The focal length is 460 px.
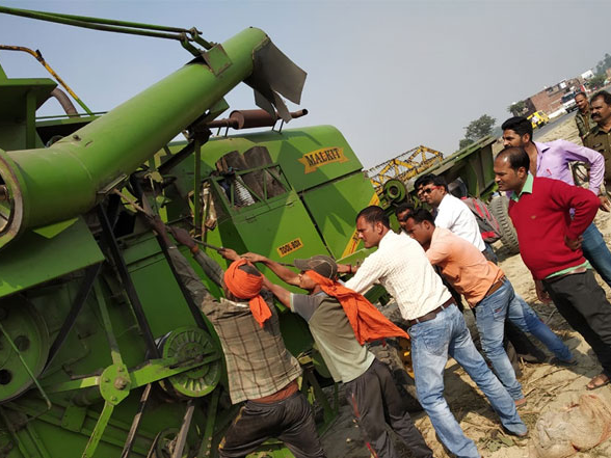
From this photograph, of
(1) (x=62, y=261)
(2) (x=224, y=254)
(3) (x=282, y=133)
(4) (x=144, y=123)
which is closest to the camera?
(1) (x=62, y=261)

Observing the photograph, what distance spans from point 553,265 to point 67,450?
3725 millimetres

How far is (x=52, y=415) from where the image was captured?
3108 millimetres

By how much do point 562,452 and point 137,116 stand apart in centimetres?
388

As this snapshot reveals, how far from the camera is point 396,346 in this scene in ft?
16.8

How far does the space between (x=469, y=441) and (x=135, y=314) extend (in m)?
2.67

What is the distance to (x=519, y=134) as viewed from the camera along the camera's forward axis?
175 inches

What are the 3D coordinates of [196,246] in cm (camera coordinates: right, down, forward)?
(-91, 15, 385)

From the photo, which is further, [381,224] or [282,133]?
[282,133]

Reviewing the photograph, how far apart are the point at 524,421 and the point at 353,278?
6.50 feet

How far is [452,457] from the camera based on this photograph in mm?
3807

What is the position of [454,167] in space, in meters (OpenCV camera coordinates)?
(2.90, -1.19, 8.80)

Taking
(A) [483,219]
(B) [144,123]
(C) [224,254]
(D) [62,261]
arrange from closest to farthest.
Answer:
(D) [62,261]
(B) [144,123]
(C) [224,254]
(A) [483,219]

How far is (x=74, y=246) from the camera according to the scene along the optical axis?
2.81 metres

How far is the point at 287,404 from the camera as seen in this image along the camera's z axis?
3311mm

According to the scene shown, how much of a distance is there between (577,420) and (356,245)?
2.76 metres

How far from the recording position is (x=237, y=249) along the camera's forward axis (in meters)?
4.27

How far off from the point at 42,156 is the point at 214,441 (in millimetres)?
2572

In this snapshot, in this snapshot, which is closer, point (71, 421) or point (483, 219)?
point (71, 421)

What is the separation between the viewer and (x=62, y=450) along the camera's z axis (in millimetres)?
3146

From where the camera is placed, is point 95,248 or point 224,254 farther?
point 224,254

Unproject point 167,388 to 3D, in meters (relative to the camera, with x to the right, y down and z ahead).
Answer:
(-1.03, 1.20, 3.45)

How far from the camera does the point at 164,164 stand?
4.32m
